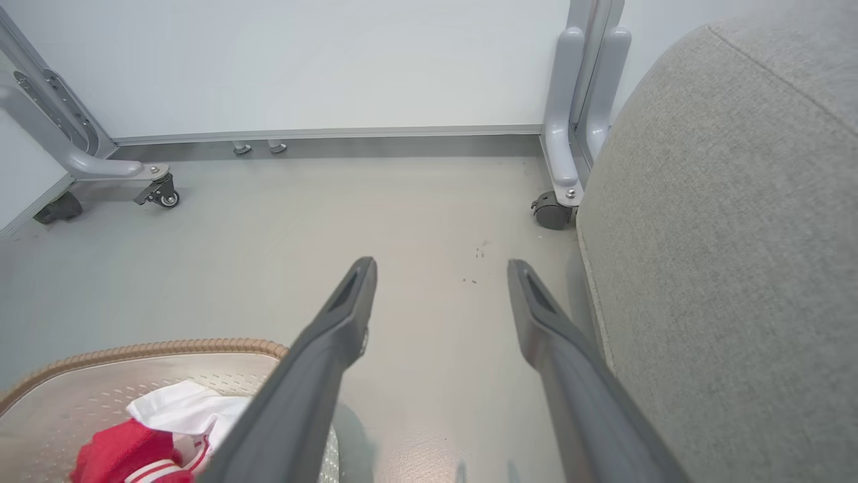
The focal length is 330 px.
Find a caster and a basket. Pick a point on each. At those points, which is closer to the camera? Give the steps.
Caster: pixel (552, 213), depth ≈ 50.9 cm
Basket: pixel (67, 403), depth ≈ 27.8 cm
Comparison: 27.8 < 50.9
Closer to the camera: basket
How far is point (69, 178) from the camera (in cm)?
61.1
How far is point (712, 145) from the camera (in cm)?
18.6
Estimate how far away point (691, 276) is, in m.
0.182
